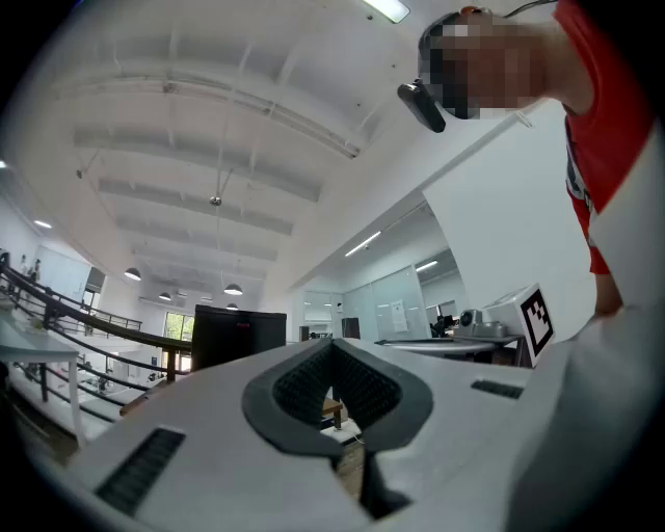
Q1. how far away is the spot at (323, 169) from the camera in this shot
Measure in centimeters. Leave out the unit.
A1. 259.4

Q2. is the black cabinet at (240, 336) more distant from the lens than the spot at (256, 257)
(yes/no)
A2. no

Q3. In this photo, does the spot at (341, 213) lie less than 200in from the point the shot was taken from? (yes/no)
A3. yes

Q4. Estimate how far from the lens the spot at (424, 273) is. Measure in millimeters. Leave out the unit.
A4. 3827

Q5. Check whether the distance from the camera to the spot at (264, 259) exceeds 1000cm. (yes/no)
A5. no

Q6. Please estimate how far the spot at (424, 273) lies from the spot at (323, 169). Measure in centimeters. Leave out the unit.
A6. 349.4

